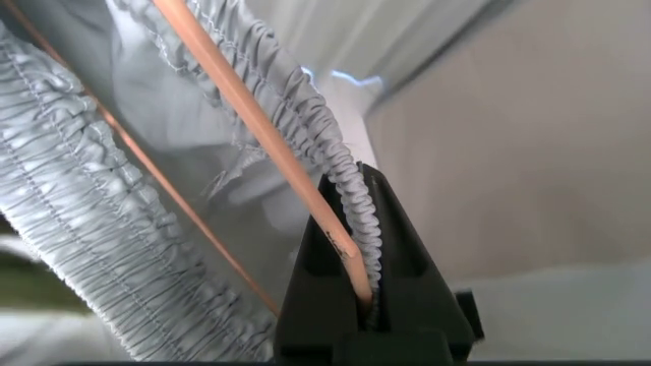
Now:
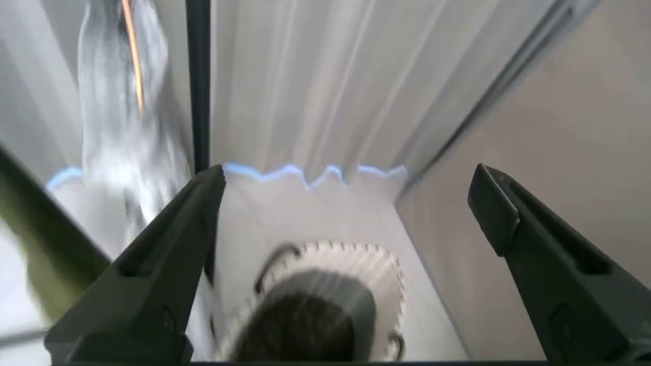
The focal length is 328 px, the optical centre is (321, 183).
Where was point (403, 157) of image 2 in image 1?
[380, 68]
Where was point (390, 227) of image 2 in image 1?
[355, 140]
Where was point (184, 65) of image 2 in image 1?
out of view
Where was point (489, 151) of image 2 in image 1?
[471, 77]
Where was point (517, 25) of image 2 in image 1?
out of view
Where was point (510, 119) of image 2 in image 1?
[501, 44]
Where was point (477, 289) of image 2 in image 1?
[428, 210]
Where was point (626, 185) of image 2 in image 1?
[592, 134]
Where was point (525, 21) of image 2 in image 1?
out of view
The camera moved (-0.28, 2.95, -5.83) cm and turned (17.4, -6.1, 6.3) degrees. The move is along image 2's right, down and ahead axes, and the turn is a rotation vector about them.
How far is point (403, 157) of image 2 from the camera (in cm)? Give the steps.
Same point in image 1: (380, 68)
Lens distortion: small
Corrected for the turn = (380, 68) rotated by (-17.4, 6.1, -6.3) degrees = (405, 163)
Parallax in y = 163 - 157 = 6 px, too small to triangulate
Depth: about 167.7 cm
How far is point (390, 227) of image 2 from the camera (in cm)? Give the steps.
Same point in image 1: (355, 140)
Lens distortion: small
Corrected for the turn = (355, 140) rotated by (-17.4, 6.1, -6.3) degrees = (392, 235)
Parallax in y = 235 - 227 = 8 px, too small to triangulate
Depth: about 154.7 cm
